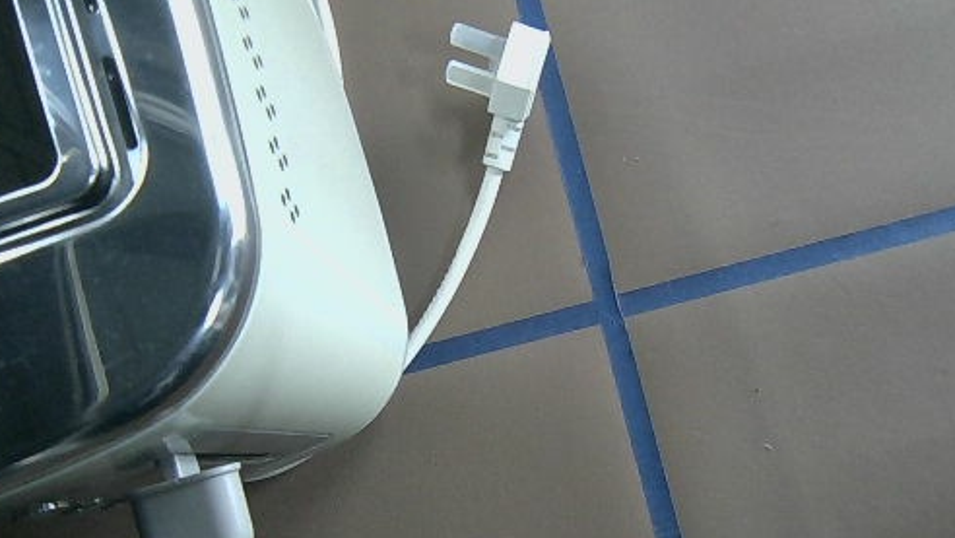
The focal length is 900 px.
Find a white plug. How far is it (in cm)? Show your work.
Position in the image: (515, 57)
Edges: (447, 78), (533, 103)
Apparent size = sqrt((533 - 447)^2 + (103 - 78)^2) = 90 px
True size ≈ 3.6 cm
Distance = focal length * true size / apparent size = 900 * 3.6 / 90 = 36.0 cm
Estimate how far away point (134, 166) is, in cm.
18.4
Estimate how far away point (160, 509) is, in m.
0.221
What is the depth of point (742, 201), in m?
0.364
